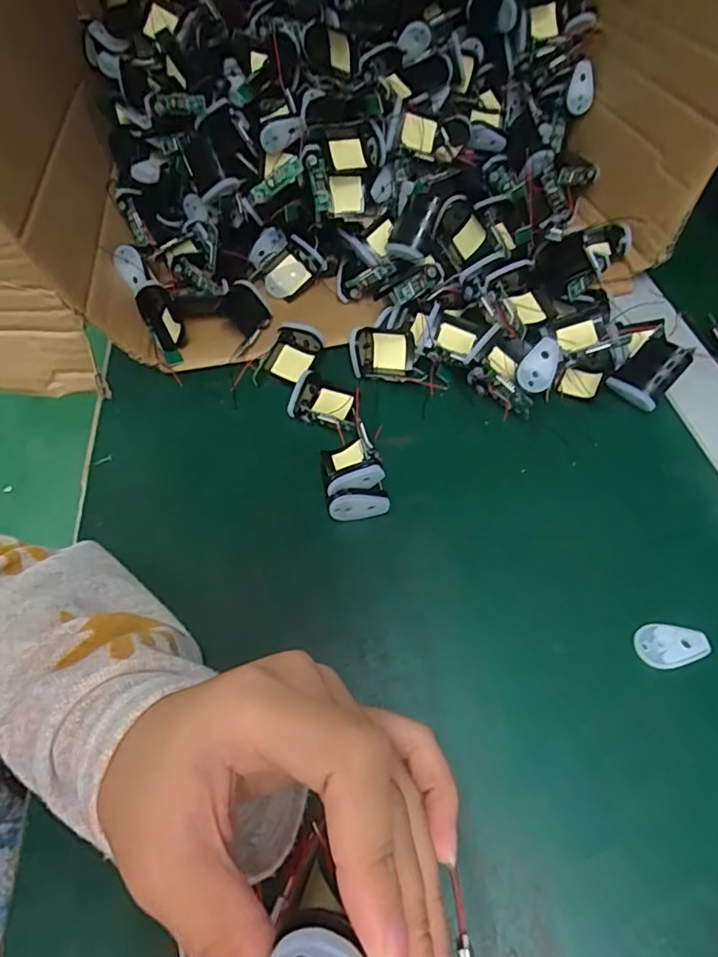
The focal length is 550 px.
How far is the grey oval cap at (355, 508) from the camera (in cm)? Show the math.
Opposite edges: (327, 509), (390, 503)
Actual size ≈ 3.8 cm
Apparent size = √((390 - 327)² + (509 - 503)²) = 63 px
Distance from the camera = focal length × actual size / apparent size = 550 × 3.8 / 63 = 33.2 cm
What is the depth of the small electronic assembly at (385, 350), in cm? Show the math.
Opposite edges: (349, 353), (414, 353)
Actual size ≈ 4.7 cm
Apparent size = 414 - 349 = 65 px
Distance from the camera = focal length × actual size / apparent size = 550 × 4.7 / 65 = 39.8 cm
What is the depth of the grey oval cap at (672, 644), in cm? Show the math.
Opposite edges: (632, 641), (711, 651)
Actual size ≈ 4.1 cm
Apparent size = √((711 - 632)² + (651 - 641)²) = 80 px
Distance from the camera = focal length × actual size / apparent size = 550 × 4.1 / 80 = 28.2 cm
